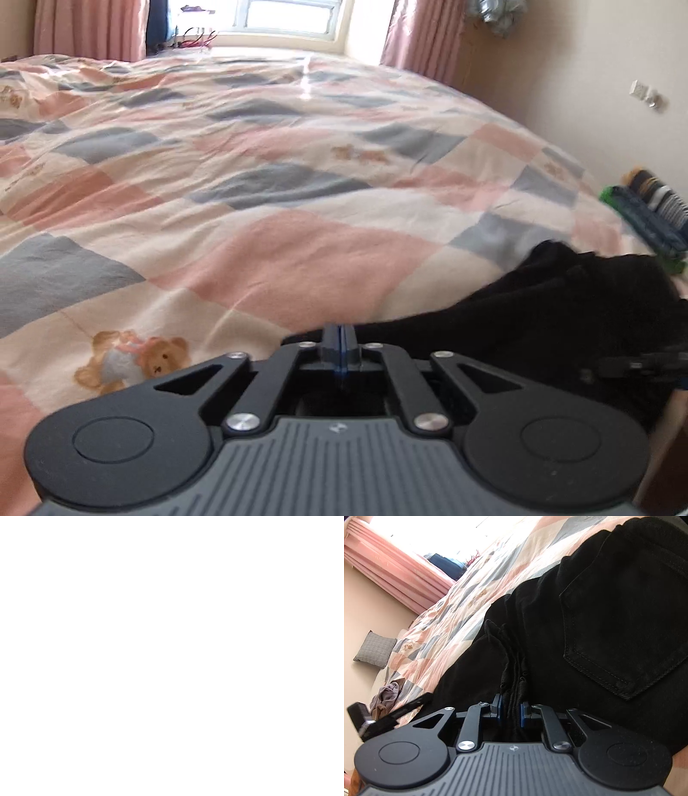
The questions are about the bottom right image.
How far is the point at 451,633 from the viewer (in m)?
0.503

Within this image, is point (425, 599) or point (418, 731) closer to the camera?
point (418, 731)

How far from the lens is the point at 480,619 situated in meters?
0.320

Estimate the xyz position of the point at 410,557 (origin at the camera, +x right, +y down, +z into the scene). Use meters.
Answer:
(-1.292, -1.275, 1.305)

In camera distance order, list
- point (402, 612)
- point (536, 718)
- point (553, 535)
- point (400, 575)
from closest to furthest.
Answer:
point (536, 718), point (553, 535), point (400, 575), point (402, 612)

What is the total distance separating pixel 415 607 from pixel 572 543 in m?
2.338

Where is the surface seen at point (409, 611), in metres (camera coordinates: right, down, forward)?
(-1.583, -0.741, 1.899)

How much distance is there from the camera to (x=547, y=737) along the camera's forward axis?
62 mm

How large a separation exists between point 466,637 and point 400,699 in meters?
0.660

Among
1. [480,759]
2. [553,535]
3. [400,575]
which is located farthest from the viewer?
[400,575]

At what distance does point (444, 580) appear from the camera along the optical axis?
1.661 meters

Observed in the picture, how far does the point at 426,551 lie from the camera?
1649 mm

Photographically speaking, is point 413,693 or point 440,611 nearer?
point 413,693

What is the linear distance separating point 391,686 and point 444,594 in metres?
1.524

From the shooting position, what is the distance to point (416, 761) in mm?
41

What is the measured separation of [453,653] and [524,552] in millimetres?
325

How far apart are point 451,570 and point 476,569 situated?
1419 mm

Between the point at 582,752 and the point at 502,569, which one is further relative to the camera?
the point at 502,569

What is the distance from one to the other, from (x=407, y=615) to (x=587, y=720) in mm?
2493

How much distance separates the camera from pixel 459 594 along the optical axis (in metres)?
0.802

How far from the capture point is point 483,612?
34.5 cm

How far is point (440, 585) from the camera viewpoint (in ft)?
5.590

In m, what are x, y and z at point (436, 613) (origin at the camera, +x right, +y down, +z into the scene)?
(-0.611, -0.372, 1.078)
